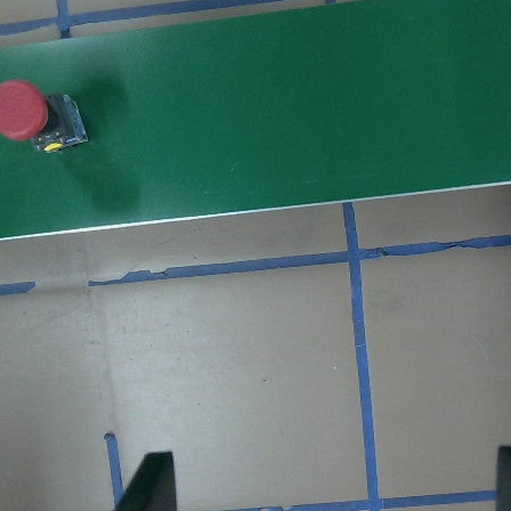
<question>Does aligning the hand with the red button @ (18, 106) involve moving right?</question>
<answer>Nope</answer>
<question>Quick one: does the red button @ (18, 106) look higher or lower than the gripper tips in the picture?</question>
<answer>Higher</answer>
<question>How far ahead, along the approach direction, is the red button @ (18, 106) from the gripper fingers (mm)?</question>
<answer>About 218 mm</answer>
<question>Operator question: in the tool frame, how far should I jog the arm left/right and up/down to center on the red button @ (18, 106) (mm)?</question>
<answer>Left 200 mm / up 146 mm</answer>
